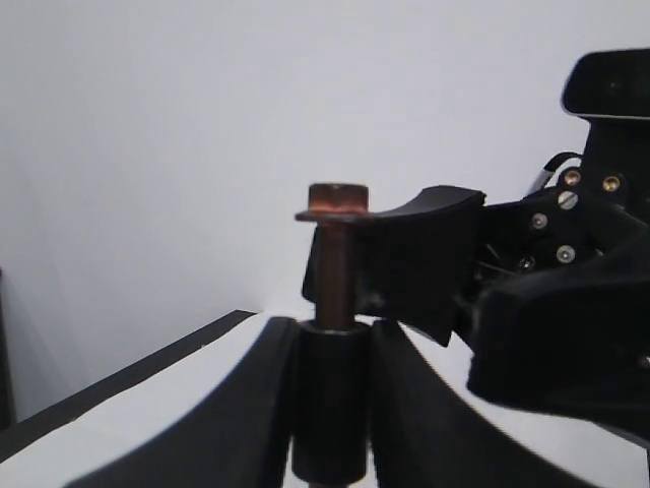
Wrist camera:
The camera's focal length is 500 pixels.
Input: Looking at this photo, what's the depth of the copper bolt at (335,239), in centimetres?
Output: Approximately 11.4 centimeters.
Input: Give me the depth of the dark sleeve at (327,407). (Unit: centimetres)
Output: Approximately 10.8 centimeters.
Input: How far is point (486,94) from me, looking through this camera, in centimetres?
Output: Approximately 67.9 centimeters.
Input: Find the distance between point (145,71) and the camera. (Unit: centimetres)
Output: Approximately 93.6 centimeters.
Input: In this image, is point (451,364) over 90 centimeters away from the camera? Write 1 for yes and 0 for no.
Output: 0
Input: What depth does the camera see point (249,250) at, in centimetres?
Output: Approximately 91.9 centimeters.
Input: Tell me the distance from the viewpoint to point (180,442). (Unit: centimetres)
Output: Approximately 6.8 centimeters.
